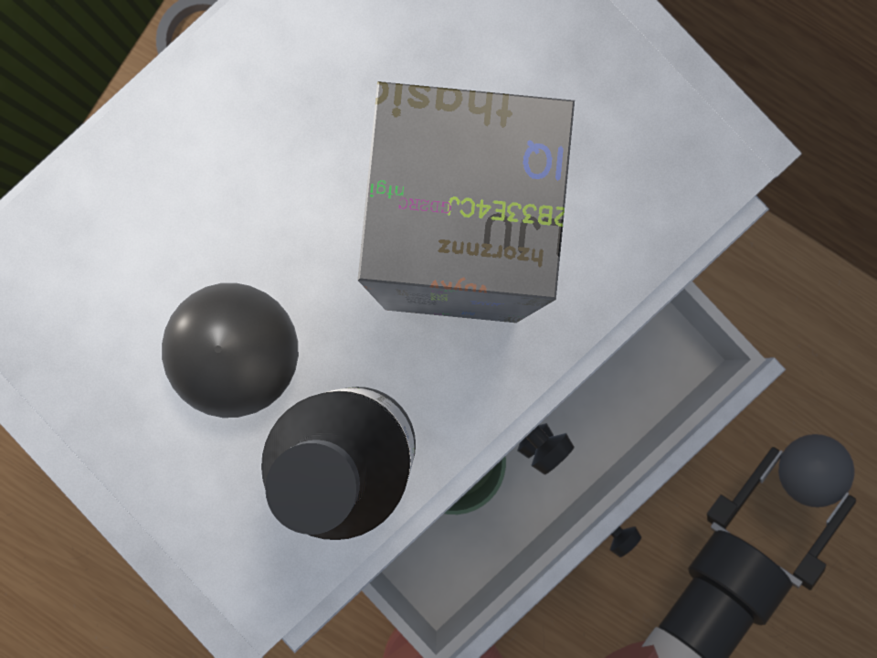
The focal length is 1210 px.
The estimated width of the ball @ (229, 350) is 65 mm.
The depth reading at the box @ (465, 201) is 415 mm.
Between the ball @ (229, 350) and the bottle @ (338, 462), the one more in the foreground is the bottle.
